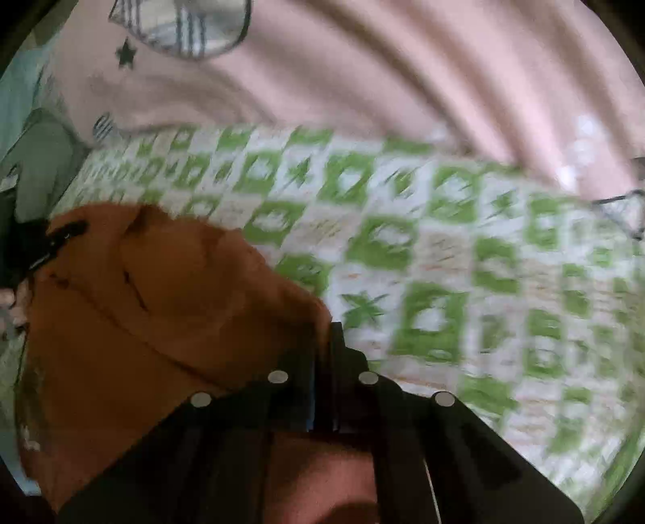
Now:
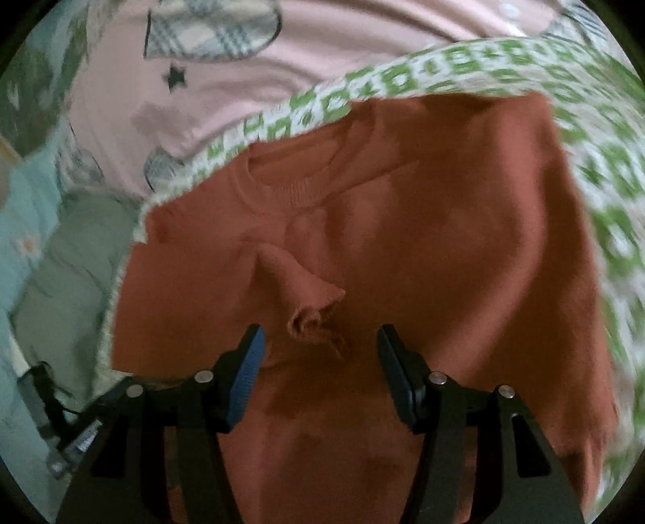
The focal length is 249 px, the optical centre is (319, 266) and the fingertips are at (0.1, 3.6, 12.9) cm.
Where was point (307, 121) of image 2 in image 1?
[220, 177]
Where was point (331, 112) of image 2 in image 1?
[248, 181]
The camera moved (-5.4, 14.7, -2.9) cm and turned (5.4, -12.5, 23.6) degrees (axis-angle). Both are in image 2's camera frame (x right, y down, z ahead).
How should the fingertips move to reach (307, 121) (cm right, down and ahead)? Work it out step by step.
Match in image 1: (220, 177)
Lens distortion: too large to triangulate
Depth by eye ≈ 26.7 cm
Right of the camera ≈ -1.5 cm
Down from the camera ≈ -17.6 cm
Offset = (right, down, depth) − fingertips = (-1.5, -17.6, 26.7) − (0.1, 3.6, 12.9) = (-1.6, -21.2, 13.8) cm
Between the fingers? no
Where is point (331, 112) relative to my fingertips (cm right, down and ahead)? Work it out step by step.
Match in image 1: (248, 181)
Lens distortion: too large to triangulate
Depth by eye ≈ 25.0 cm
Right of the camera ≈ 1.4 cm
Down from the camera ≈ -17.9 cm
Offset = (right, down, depth) − fingertips = (1.4, -17.9, 25.0) − (0.1, 3.6, 12.9) = (1.3, -21.5, 12.1) cm
Between the fingers? no
